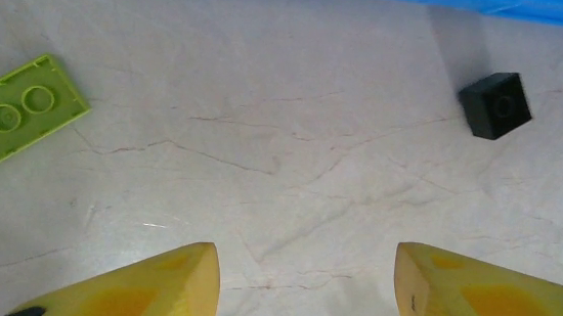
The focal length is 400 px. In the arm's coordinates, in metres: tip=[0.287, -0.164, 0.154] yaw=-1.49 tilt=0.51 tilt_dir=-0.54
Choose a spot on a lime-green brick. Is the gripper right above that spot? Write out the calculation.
Lime-green brick: pixel (23, 111)
Going straight down, the gripper lands at: (228, 167)
Offset right in the picture ≈ -0.095 m
Offset up in the picture ≈ 0.032 m
Picture right, in the arm's axes = (cos(yaw), sin(yaw)) = (cos(-1.49), sin(-1.49)) = (0.081, -0.997)
Picture up, in the arm's axes = (-sin(yaw), cos(yaw)) = (0.997, 0.081)
Move = offset right * picture right + offset up * picture up = -0.095 * (0.081, -0.997) + 0.032 * (0.997, 0.081) = (0.024, 0.097) m
New position = tip + move = (0.287, -0.164) + (0.024, 0.097) = (0.311, -0.067) m
Distance to move = sqrt(0.024^2 + 0.097^2) = 0.100 m
Lined up (within 0.02 m)? 0.100 >= 0.02, so no
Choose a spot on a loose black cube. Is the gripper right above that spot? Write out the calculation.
Loose black cube: pixel (495, 105)
Going straight down, the gripper lands at: (228, 167)
Offset right in the picture ≈ 0.154 m
Offset up in the picture ≈ 0.032 m
Picture right, in the arm's axes = (cos(yaw), sin(yaw)) = (cos(-1.49), sin(-1.49)) = (0.081, -0.997)
Picture up, in the arm's axes = (-sin(yaw), cos(yaw)) = (0.997, 0.081)
Move = offset right * picture right + offset up * picture up = 0.154 * (0.081, -0.997) + 0.032 * (0.997, 0.081) = (0.044, -0.151) m
New position = tip + move = (0.287, -0.164) + (0.044, -0.151) = (0.331, -0.315) m
Distance to move = sqrt(0.044^2 + (-0.151)^2) = 0.157 m
Lined up (within 0.02 m)? 0.157 >= 0.02, so no
